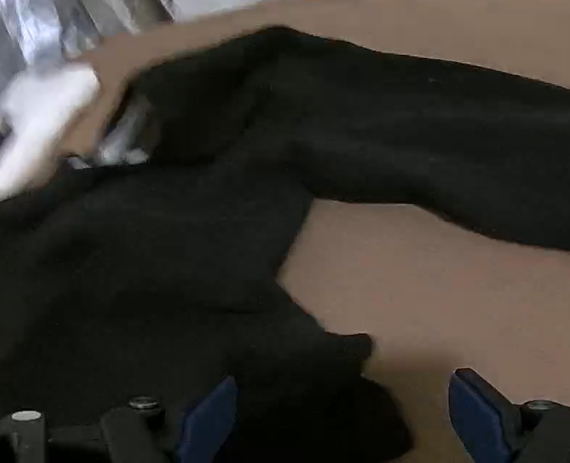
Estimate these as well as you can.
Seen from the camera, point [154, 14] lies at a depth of 1.21 m.
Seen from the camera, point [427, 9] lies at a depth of 0.42 m.
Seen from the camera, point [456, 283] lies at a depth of 0.23 m.
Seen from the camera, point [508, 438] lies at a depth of 0.09 m.
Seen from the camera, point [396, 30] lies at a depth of 0.41 m.
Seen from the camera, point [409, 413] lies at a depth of 0.19 m.
